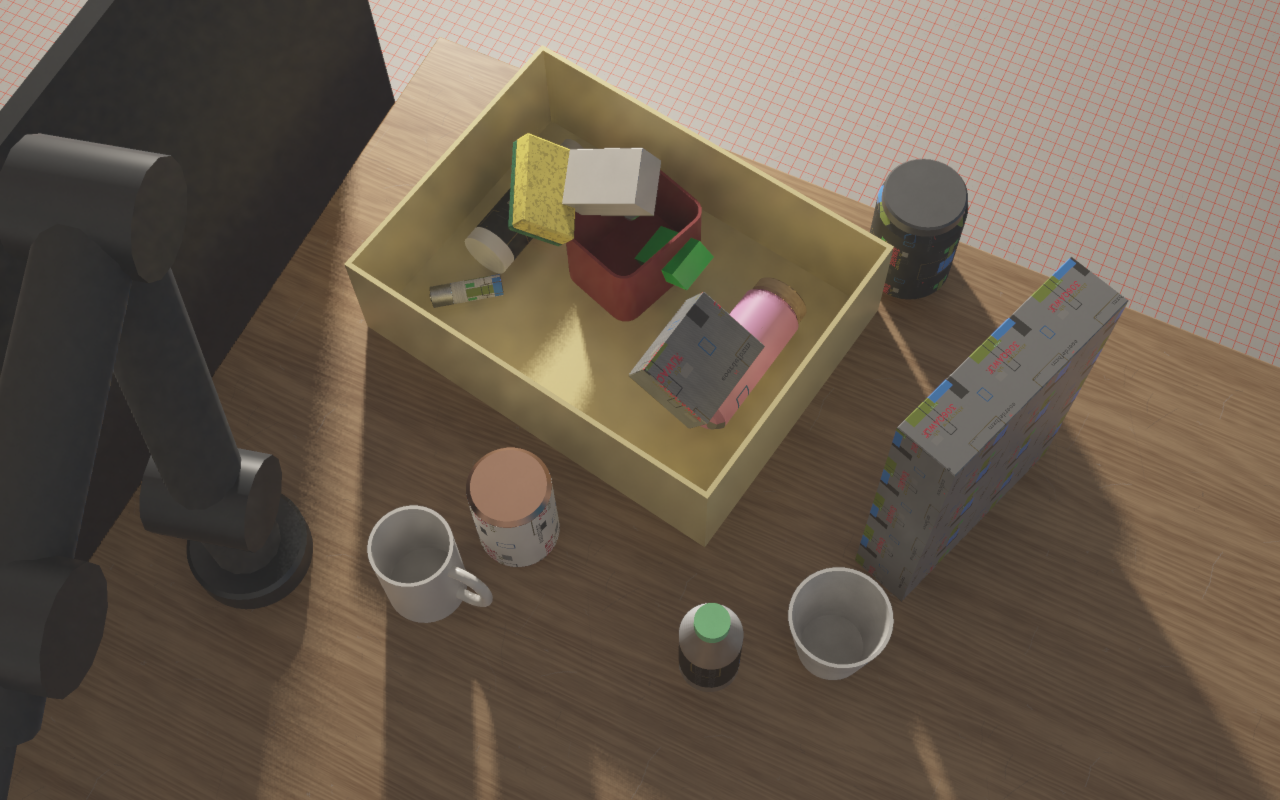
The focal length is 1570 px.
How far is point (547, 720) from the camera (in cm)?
136.4
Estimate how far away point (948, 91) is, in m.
2.505
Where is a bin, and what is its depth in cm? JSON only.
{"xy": [625, 246], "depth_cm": 156.0}
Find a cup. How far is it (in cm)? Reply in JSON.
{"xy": [839, 622], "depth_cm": 139.3}
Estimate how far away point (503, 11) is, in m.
2.590
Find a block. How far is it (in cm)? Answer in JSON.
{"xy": [682, 262], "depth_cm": 147.9}
